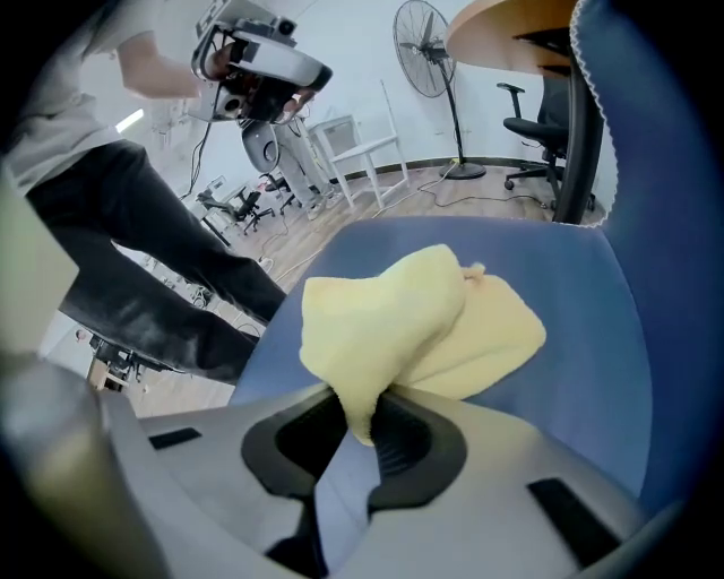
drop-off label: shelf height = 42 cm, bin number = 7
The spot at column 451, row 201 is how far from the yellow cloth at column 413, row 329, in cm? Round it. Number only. 120
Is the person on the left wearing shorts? No, the person is wearing long dark trousers.
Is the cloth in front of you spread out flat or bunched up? The cloth is bunched up, with part of it raised at your gripper.
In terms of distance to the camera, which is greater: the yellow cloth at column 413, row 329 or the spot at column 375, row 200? spot at column 375, row 200
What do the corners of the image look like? The corners are dark, with the scene showing inside a rounded fisheye-style view.
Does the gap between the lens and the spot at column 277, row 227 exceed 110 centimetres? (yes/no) yes
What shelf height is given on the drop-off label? The shelf height given is 42 cm.
